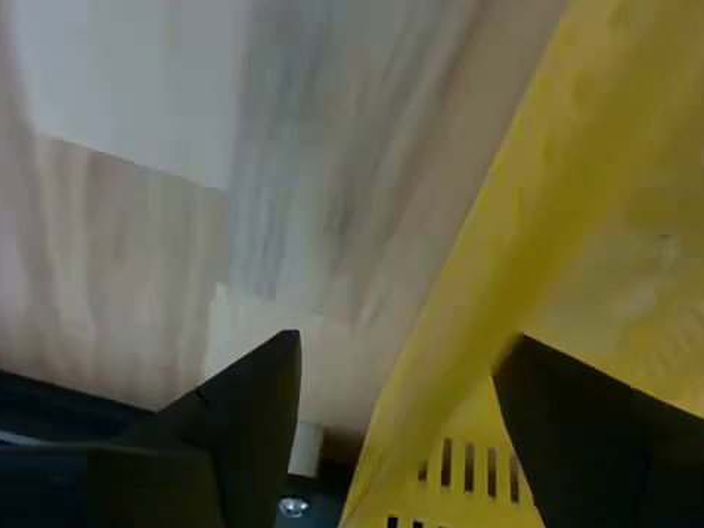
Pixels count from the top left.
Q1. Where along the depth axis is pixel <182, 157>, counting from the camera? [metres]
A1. 0.102m

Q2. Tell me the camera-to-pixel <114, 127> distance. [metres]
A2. 0.099m

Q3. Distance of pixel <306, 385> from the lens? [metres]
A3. 0.151m

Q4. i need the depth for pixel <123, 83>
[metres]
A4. 0.093m

